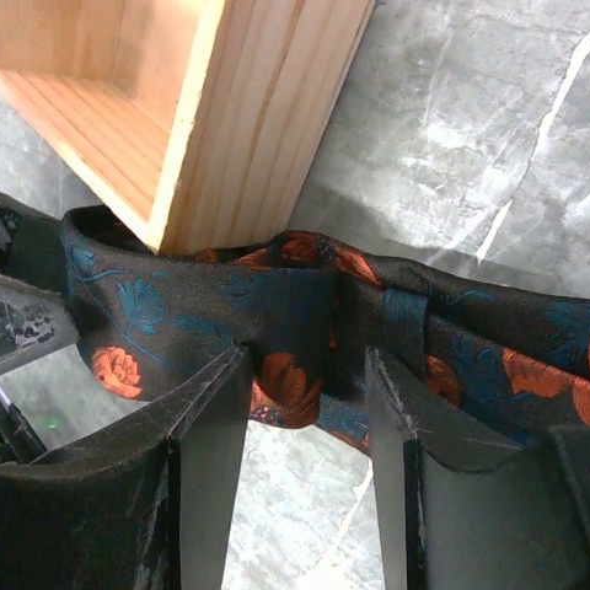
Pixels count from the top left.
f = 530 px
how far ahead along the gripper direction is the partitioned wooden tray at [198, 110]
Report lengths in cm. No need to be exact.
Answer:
3 centimeters ahead.
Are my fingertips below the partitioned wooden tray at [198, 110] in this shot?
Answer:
Yes.
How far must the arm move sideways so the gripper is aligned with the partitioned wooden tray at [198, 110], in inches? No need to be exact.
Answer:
Something like 1 inch left.
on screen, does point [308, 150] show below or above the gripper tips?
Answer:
Point [308, 150] appears above the gripper tips in the photo.
